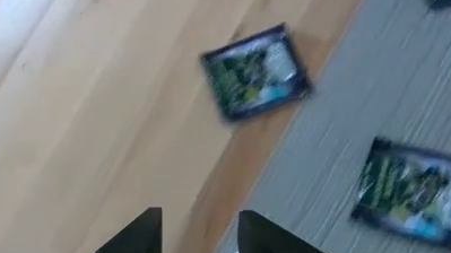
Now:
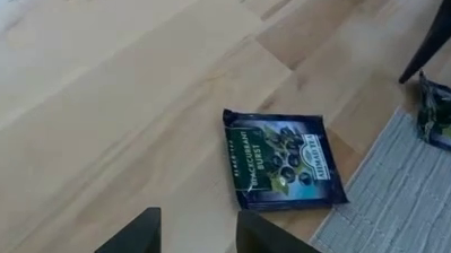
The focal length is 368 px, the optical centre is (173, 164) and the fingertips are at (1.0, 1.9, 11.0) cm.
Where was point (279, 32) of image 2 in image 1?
out of view
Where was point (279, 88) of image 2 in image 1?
[247, 13]
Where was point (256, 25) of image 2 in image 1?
out of view
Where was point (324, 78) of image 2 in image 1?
out of view
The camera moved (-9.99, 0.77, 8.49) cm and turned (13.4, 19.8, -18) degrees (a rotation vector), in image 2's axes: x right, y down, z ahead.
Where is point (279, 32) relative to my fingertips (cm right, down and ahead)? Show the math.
Same point in image 1: out of view, so can't triangulate
Depth ≈ 28.3 cm
Right of the camera ≈ 8.3 cm
Down from the camera ≈ -10.3 cm
From the fingertips = (right, down, depth) − fingertips = (8.3, -10.3, 28.3) − (1.0, 1.9, 11.0) = (7.3, -12.2, 17.3) cm
Between the fingers? no
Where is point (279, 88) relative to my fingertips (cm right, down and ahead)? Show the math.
Same point in image 1: (247, 13)
Lens distortion: small
With the camera's turn undone = (247, 13) rotated by (-13.4, -19.8, 18) degrees = (146, 116)
Disparity in x = 146 − 279 = -133 px
Pixels from centre = 146 − 173 = -27 px
Depth = (focal length × move right − pixels from centre × move ahead) ÷ disparity = (368 × (-9.99) − (-27) × 8.49) ÷ (-133) = (-3676.32 − (-229.23)) ÷ (-133) = -3447.09 ÷ (-133) = 25.9 cm
Right of the camera = (x − centre x) × depth ÷ focal length = (279 − 173) × 25.9 ÷ 368 = 7.5 cm
Down from the camera = (y − centre y) × depth ÷ focal length = (88 − 164) × 25.9 ÷ 368 = -5.3 cm
From the fingertips = (right, down, depth) − fingertips = (7.5, -5.3, 25.9) − (1.0, 1.9, 11.0) = (6.5, -7.2, 14.9) cm
Between the fingers? no
